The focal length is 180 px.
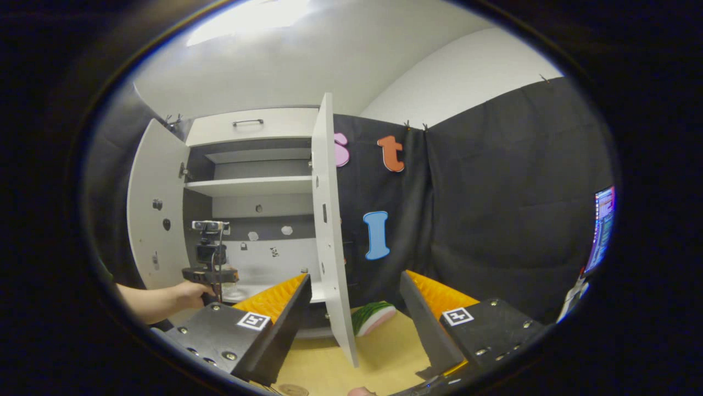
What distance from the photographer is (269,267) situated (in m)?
0.70

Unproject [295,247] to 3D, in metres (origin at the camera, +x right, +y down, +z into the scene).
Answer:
(-0.264, 0.238, 0.762)

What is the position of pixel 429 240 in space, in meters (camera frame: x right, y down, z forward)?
(0.527, 0.301, 1.098)

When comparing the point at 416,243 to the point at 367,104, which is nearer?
the point at 416,243

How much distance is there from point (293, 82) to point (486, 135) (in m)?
2.19

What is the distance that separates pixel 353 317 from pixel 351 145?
3.511 feet

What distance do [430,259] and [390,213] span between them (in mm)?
500

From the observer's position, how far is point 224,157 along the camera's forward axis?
1.969ft

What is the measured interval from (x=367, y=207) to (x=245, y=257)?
0.71 meters

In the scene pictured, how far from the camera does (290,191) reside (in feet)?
2.34

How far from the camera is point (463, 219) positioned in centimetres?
92.0

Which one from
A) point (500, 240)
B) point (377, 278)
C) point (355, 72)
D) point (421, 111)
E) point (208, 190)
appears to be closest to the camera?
point (208, 190)

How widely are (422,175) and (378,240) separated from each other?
58.5 centimetres

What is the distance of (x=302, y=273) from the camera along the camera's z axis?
752 millimetres

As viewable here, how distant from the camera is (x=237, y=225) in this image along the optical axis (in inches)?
26.65

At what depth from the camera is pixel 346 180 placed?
37.78 inches

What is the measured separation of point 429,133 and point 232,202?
144.1 centimetres

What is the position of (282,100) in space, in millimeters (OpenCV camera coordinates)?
(-985, -1625, 1968)

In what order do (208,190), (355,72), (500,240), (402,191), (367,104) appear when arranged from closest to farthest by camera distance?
(208,190)
(500,240)
(402,191)
(355,72)
(367,104)

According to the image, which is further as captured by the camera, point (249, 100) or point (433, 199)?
point (249, 100)

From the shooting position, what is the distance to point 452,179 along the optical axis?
3.359 feet

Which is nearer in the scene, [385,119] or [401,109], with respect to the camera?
[401,109]

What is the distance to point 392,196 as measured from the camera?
1.06 metres
